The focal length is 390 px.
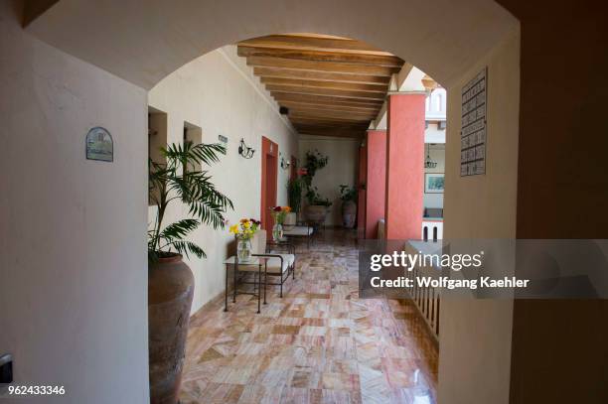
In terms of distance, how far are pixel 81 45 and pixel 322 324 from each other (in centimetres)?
315

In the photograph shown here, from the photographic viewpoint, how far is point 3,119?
113cm

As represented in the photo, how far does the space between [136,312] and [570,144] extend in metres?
1.88

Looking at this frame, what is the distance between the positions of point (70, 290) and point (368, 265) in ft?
18.2

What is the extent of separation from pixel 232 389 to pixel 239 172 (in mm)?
3238

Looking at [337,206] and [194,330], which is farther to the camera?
[337,206]

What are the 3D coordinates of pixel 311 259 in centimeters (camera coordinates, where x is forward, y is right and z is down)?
(720, 14, 107)

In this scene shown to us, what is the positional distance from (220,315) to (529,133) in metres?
3.52

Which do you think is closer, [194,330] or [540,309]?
[540,309]

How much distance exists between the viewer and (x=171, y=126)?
10.7ft

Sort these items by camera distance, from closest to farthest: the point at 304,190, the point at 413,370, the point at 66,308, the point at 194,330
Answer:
the point at 66,308 < the point at 413,370 < the point at 194,330 < the point at 304,190

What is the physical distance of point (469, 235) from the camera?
5.18 ft

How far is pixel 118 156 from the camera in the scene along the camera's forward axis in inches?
66.7

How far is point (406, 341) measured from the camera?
11.2 feet

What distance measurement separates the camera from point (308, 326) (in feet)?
12.3

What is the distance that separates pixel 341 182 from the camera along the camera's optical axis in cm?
1274

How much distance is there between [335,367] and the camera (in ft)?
9.46

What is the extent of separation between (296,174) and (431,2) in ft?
34.1

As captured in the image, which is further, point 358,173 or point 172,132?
point 358,173

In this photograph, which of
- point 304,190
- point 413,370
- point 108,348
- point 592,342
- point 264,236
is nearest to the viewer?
point 592,342

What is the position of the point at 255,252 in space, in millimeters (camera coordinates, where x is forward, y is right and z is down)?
(5152, -640, 674)

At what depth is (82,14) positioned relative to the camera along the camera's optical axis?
49.9 inches

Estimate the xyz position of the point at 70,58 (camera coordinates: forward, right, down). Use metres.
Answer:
(1.40, -0.85, -0.52)
